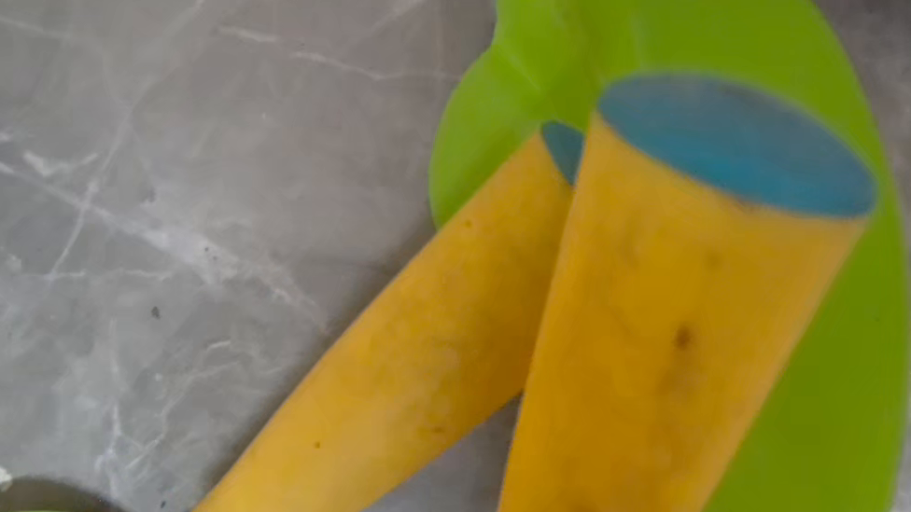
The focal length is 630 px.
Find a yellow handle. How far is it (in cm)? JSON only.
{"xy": [424, 365], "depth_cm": 9.2}
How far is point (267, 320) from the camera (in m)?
0.121
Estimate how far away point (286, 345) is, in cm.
12.1
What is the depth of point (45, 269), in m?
0.122
